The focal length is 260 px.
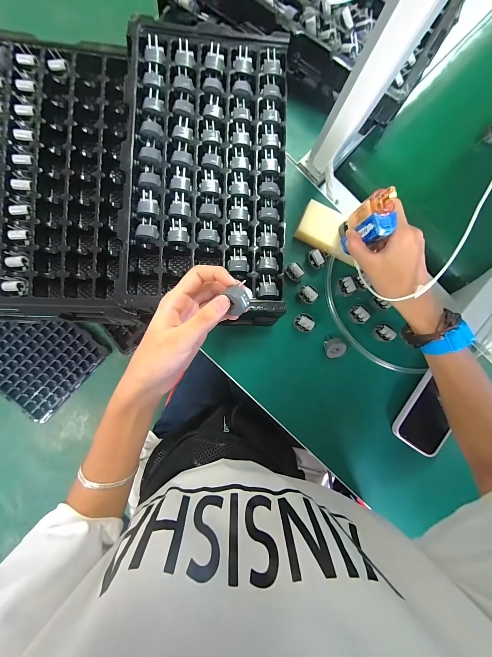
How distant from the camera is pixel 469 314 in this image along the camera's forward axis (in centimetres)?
41.5

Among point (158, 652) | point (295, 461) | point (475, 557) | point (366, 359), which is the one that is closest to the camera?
point (158, 652)

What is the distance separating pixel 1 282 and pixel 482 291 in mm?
688

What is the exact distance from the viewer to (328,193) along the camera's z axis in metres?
0.408

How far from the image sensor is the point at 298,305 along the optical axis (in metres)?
0.387

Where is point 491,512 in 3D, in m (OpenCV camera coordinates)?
(0.241, 0.181, 0.257)

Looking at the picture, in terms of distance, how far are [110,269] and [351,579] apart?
413 millimetres

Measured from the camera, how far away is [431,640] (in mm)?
172

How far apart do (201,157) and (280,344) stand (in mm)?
266

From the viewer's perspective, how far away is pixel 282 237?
333 mm

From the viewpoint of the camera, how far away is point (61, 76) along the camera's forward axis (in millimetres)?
344

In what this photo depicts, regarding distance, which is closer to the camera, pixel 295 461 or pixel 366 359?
pixel 366 359

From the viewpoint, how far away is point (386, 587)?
0.206 m

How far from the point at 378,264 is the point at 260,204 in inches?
6.41

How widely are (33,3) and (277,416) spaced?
2.251m

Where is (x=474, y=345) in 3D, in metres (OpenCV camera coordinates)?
(0.363, 0.027, 0.416)

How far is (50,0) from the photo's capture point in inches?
52.25

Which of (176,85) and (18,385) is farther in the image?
(18,385)

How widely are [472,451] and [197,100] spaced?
55.0cm

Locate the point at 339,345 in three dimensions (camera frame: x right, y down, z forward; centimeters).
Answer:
(13.2, 2.4, 36.9)

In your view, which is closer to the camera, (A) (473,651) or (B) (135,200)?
(A) (473,651)

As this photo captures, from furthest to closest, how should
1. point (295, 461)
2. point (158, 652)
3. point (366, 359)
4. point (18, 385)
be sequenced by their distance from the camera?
1. point (18, 385)
2. point (295, 461)
3. point (366, 359)
4. point (158, 652)

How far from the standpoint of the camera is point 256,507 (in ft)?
0.889
